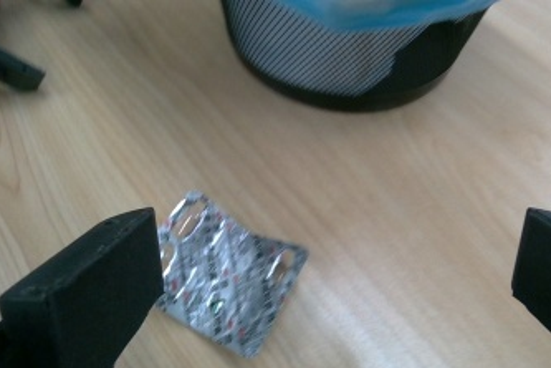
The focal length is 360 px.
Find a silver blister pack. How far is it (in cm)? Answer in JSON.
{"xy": [232, 269], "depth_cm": 19.0}
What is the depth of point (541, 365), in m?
0.181
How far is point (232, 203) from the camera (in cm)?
21.6
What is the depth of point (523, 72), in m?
0.287
